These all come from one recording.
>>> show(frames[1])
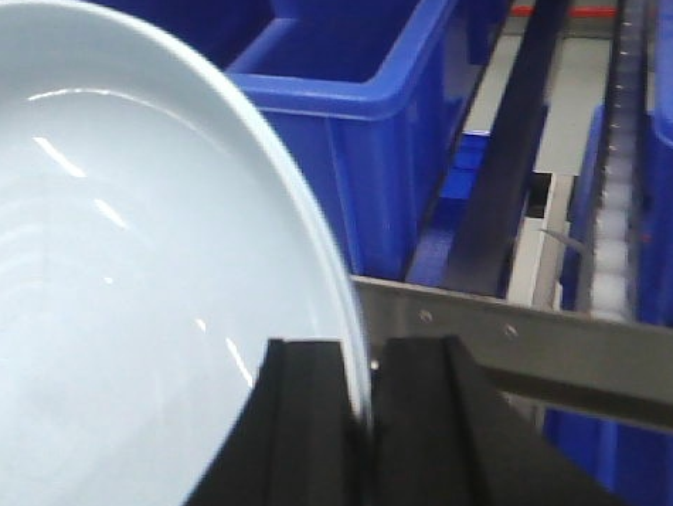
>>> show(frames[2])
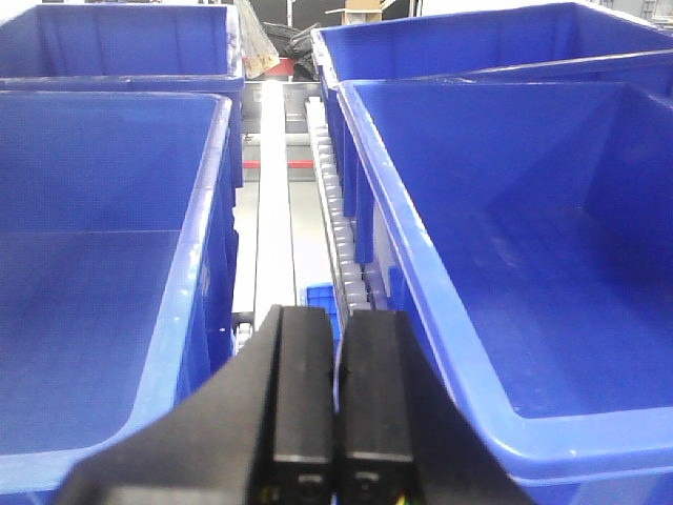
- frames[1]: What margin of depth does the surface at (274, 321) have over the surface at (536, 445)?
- 6.8 centimetres.
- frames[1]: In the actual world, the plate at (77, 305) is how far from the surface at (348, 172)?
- 29.7 centimetres.
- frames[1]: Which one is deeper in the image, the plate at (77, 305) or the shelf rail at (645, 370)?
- The shelf rail.
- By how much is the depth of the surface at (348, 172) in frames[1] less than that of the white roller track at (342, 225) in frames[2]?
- 21.8 centimetres.
